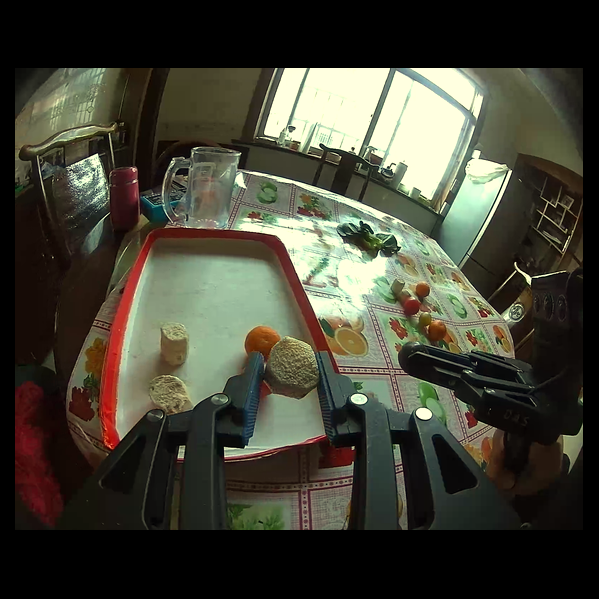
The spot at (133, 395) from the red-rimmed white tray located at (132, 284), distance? 12.4 cm.
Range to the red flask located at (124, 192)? 30.7 cm.
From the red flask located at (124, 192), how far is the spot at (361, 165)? 168.8 cm.
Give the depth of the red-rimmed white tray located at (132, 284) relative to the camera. 20.3 cm.
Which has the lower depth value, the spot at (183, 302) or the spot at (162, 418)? The spot at (162, 418).
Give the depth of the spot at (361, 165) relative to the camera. 143.3 cm.
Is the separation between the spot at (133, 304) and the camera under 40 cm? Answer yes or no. Yes.
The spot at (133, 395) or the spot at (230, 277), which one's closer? The spot at (133, 395).
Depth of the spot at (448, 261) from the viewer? 62.0 cm.
